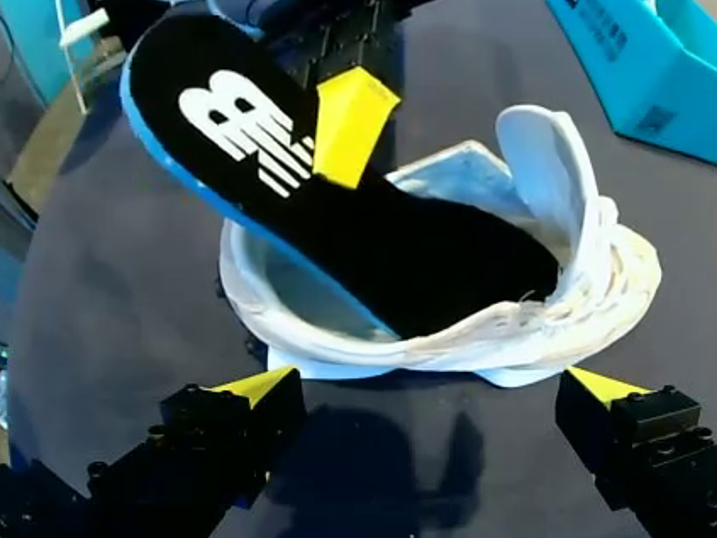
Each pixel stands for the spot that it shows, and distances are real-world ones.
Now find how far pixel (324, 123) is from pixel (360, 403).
6.7 inches

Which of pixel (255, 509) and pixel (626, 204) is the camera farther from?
Pixel (626, 204)

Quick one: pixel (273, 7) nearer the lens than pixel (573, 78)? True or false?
True

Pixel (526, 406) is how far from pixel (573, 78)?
15.4 inches

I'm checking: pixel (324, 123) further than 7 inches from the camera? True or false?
False

